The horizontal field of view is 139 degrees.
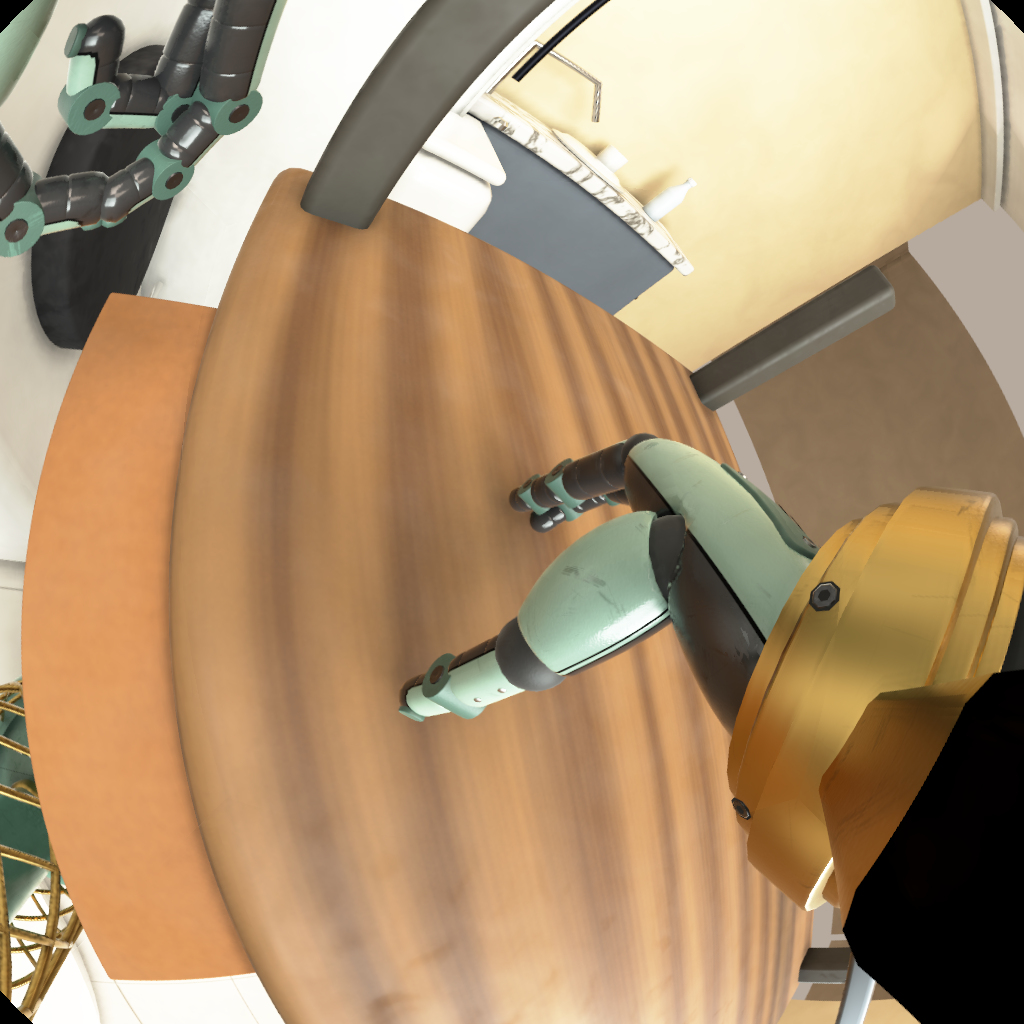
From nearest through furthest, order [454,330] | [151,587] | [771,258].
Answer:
[151,587] < [454,330] < [771,258]

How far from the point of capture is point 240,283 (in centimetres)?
15.0

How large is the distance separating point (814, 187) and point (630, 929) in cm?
206.4

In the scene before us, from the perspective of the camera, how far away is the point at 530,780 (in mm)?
153

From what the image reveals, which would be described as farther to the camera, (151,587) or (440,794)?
(440,794)

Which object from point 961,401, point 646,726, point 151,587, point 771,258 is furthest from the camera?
point 961,401

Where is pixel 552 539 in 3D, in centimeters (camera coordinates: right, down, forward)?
(2.1, 1.4, 21.7)

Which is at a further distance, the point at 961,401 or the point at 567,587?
the point at 961,401

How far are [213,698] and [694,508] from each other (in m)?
0.138

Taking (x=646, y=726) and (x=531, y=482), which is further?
(x=646, y=726)

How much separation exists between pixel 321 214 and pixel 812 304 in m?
0.525

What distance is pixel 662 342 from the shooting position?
1.943m

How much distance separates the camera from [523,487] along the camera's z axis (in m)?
0.171

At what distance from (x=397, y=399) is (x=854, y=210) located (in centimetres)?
218.1

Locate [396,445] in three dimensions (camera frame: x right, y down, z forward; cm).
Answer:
(-5.0, -2.9, 17.6)

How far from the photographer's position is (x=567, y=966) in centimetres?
11.6

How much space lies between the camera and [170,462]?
0.122m

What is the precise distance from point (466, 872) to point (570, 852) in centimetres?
5.6

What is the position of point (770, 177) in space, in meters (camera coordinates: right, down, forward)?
(0.950, -1.229, 0.997)

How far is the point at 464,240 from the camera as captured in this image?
0.285 meters

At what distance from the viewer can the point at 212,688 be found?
97 millimetres

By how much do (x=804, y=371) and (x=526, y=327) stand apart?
530.7 cm

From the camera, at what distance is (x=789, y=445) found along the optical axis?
13.676 feet
